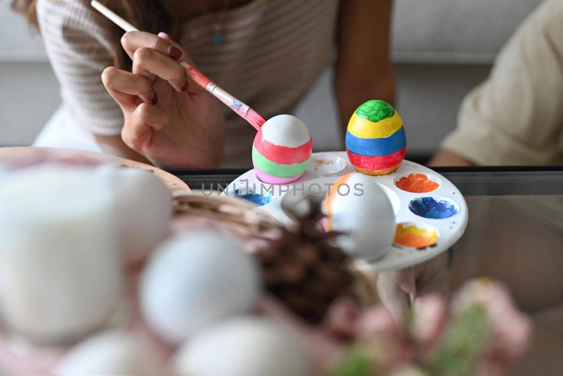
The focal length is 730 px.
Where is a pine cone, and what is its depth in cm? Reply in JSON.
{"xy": [307, 266], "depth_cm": 34.7}
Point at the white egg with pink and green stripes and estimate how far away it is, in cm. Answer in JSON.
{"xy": [281, 150], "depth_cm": 53.5}
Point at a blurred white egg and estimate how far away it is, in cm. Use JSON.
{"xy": [196, 283], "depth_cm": 31.2}
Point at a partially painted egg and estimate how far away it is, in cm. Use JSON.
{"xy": [359, 216], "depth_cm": 44.7}
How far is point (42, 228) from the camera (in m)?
0.313
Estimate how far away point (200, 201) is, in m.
0.420
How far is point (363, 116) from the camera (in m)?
0.552
